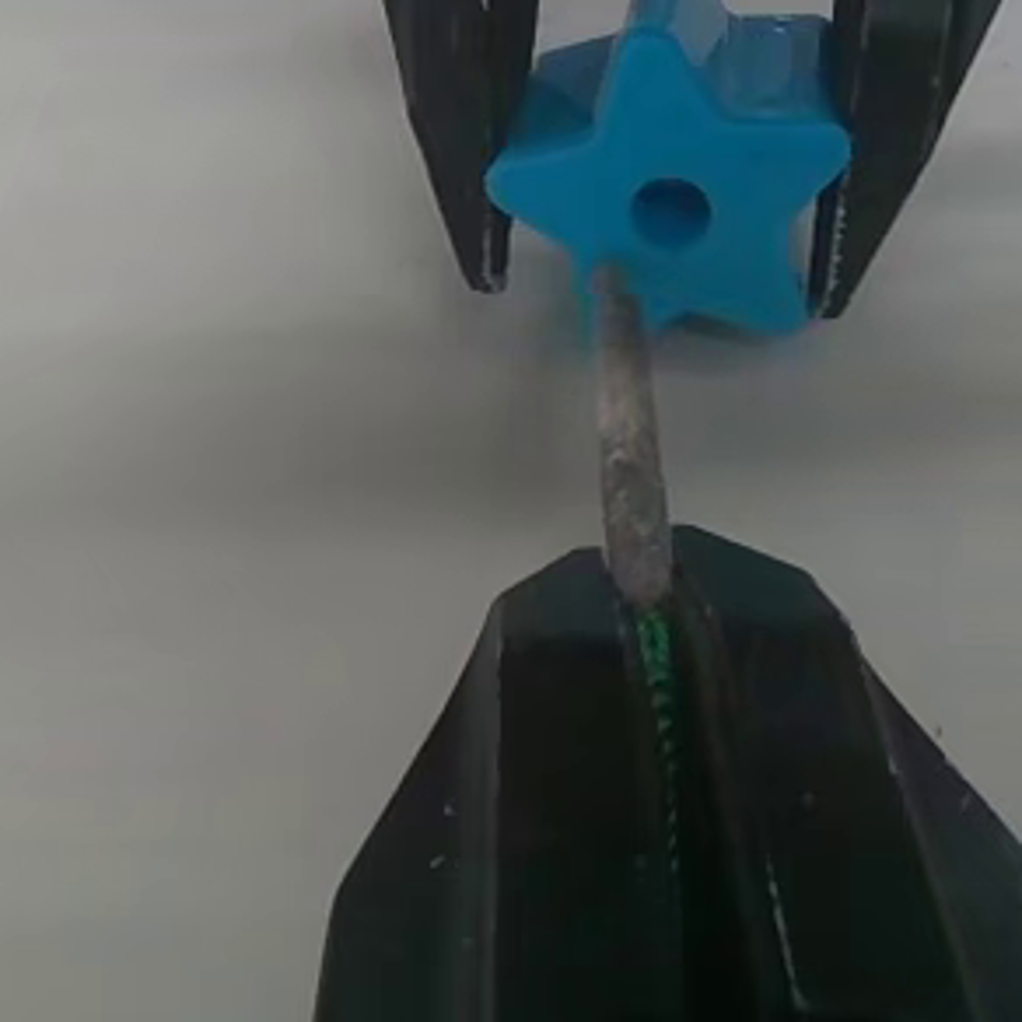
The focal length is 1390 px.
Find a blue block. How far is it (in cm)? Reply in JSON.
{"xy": [673, 145], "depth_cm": 12.1}
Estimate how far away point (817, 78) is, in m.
0.123
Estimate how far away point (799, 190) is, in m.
0.120
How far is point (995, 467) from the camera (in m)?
0.122
